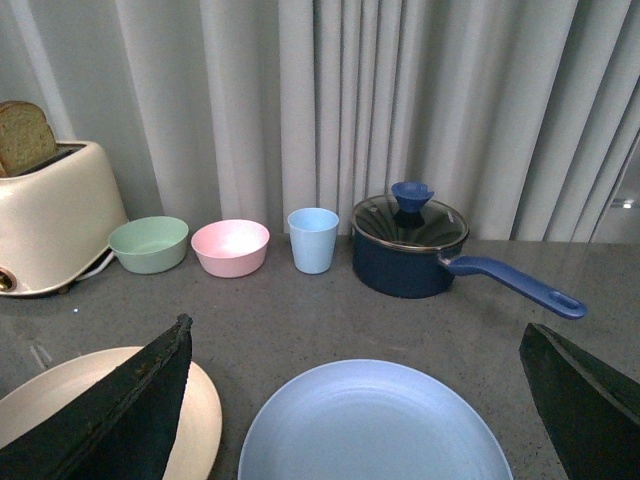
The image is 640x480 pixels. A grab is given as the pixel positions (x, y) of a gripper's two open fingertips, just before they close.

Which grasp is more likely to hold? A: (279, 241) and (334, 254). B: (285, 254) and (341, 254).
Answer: A

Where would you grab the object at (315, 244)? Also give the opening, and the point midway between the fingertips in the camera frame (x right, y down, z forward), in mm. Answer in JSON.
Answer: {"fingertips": [[286, 247], [342, 242]], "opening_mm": 84, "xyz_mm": [-8, 0, 585]}

